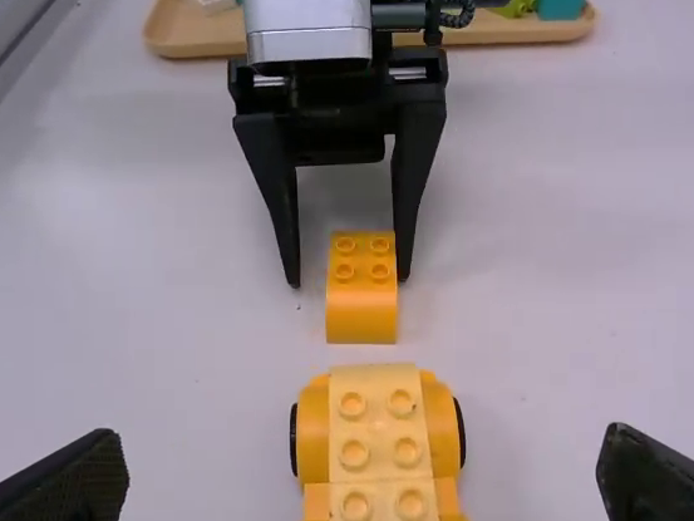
- Find the depth of point (162, 161). Report lengths in mm. Answer in a sentence.
- Point (162, 161) sits 315 mm from the camera.
- Find the depth of point (469, 251). Report lengths in mm. Answer in a sentence.
- Point (469, 251) sits 255 mm from the camera.
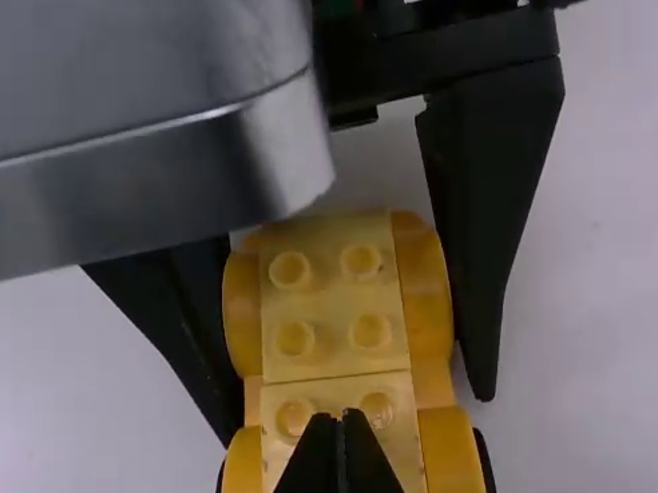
- Find the depth of point (535, 146). Report lengths in mm. Answer in a sentence.
- Point (535, 146) sits 94 mm from the camera.
- Find the depth of point (292, 374). Report lengths in mm. Answer in a sentence.
- Point (292, 374) sits 106 mm from the camera.
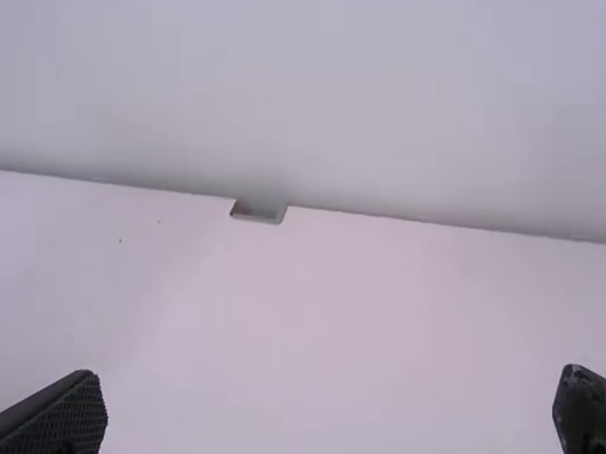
- Find the depth of point (328, 239). Report lengths in mm. Answer in a sentence.
- Point (328, 239) sits 515 mm from the camera.
- Find the depth of point (115, 400). Report lengths in mm. Answer in a sentence.
- Point (115, 400) sits 406 mm from the camera.
